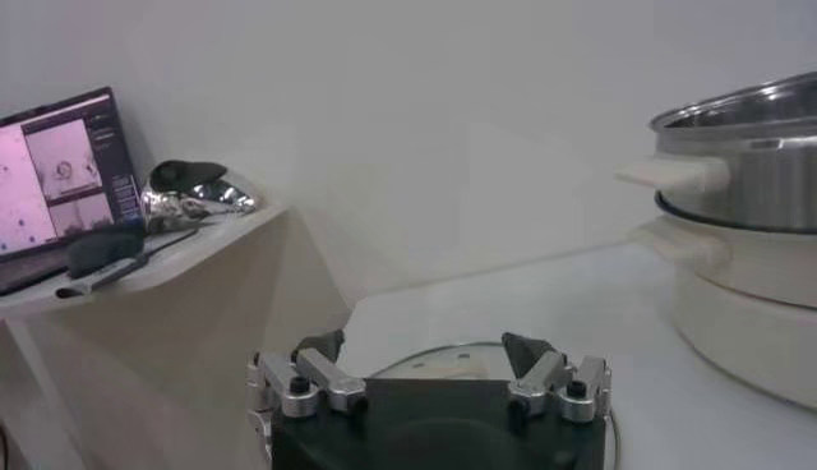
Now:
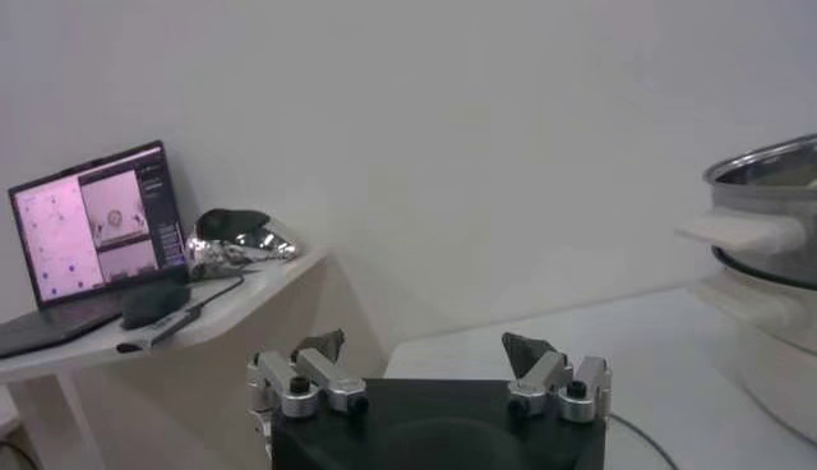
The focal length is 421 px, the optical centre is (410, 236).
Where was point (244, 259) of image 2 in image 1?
[202, 213]
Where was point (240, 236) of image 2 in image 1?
[197, 189]
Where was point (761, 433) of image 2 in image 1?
[686, 368]
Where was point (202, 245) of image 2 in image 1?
[158, 199]
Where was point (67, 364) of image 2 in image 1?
[7, 312]
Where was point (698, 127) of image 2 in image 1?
[658, 81]
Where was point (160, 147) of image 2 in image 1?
[109, 94]
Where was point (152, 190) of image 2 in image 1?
[103, 141]
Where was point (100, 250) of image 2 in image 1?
[50, 204]
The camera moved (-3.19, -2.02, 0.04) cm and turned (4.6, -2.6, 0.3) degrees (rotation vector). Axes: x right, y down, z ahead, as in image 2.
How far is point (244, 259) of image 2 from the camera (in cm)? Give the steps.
In image 1: (202, 213)
Lens distortion: small
Corrected for the turn = (202, 213) rotated by (-4.6, 2.6, -0.3) degrees = (225, 248)
Disparity in x = 225 - 244 = -19 px
Pixels from centre = 225 - 410 = -185 px
Depth = (focal length * move right - pixels from centre * move ahead) / disparity = (421 * (-3.19) - (-185) * 0.04) / (-19) = (-1342.99 - (-7.4)) / (-19) = -1335.59 / (-19) = 70.3 cm
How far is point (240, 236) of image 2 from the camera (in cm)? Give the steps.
In image 1: (197, 189)
Lens distortion: small
Corrected for the turn = (197, 189) rotated by (-4.6, 2.6, -0.3) degrees = (221, 225)
Disparity in x = 221 - 240 = -19 px
Pixels from centre = 221 - 410 = -189 px
Depth = (focal length * move right - pixels from centre * move ahead) / disparity = (421 * (-3.19) - (-189) * 0.04) / (-19) = (-1342.99 - (-7.56)) / (-19) = -1335.43 / (-19) = 70.3 cm
